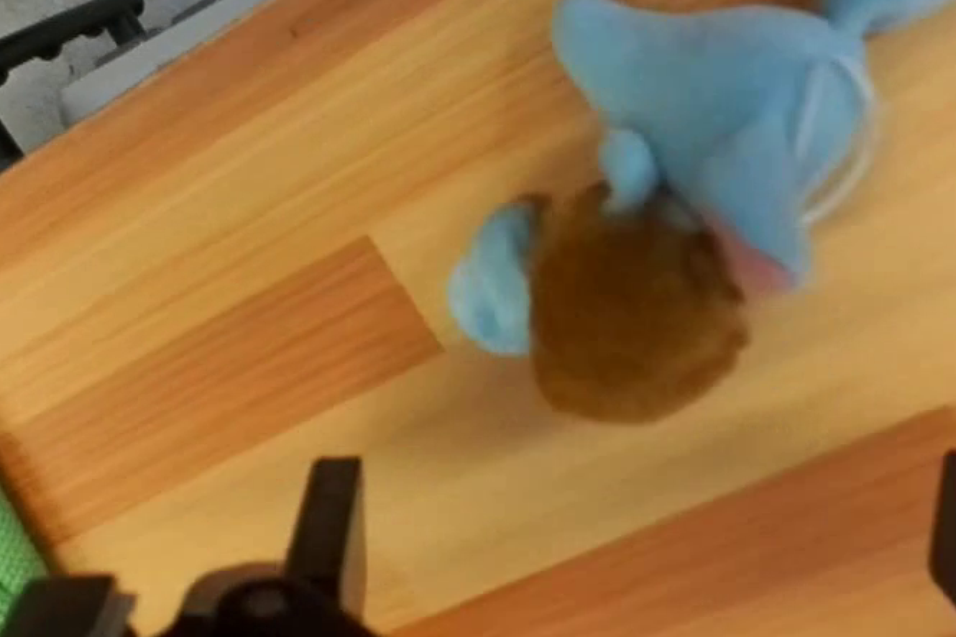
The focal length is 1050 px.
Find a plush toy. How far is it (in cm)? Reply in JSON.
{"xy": [729, 92], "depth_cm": 16.4}
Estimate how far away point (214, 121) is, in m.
0.20
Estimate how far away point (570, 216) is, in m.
0.19
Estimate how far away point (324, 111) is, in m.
0.20
